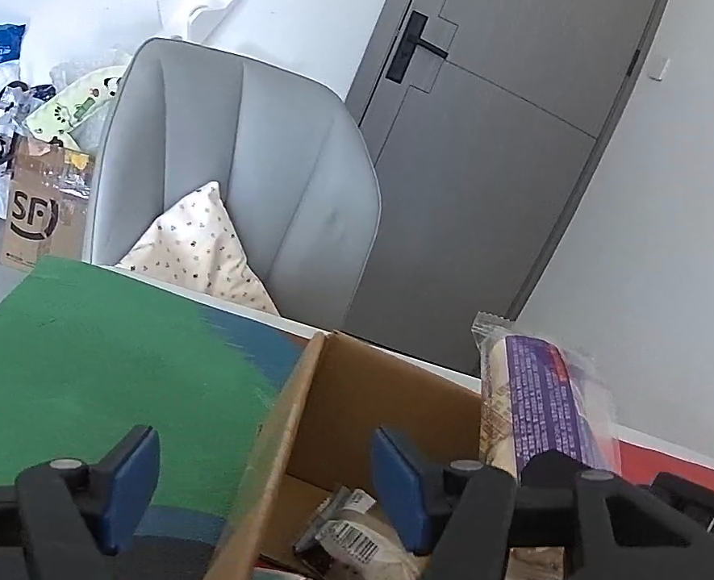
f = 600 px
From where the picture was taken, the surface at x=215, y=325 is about 46.3 cm away.
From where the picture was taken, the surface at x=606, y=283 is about 169.0 cm away.
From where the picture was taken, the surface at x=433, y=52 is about 173.8 cm away.
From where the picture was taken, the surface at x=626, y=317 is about 154.5 cm away.
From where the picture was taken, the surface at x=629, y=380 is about 144.4 cm away.
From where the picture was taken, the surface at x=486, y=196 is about 195.8 cm away.
